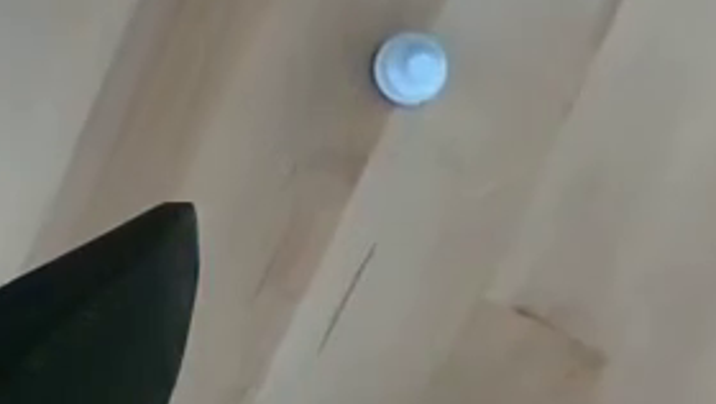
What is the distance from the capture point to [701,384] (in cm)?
24.7

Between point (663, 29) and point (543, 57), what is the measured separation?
0.037 meters

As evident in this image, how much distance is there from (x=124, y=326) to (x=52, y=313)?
0.011 metres

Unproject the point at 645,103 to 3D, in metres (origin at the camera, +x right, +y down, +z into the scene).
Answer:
(0.084, -0.029, 0.236)

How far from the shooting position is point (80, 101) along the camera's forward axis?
230mm

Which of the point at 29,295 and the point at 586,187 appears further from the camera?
the point at 586,187

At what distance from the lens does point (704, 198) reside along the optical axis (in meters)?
0.240

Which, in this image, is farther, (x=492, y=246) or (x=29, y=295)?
(x=492, y=246)

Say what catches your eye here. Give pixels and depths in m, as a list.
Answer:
- small white-capped dropper bottle (410, 70): 0.190 m

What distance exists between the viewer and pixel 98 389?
83mm

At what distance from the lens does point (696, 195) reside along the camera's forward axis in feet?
0.787

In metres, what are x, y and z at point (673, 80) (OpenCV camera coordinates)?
(0.093, -0.036, 0.235)

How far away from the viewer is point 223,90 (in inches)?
9.09

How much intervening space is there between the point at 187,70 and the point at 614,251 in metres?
0.132

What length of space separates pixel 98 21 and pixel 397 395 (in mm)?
133

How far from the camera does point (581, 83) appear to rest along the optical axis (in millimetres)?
235

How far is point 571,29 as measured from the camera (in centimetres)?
23.3
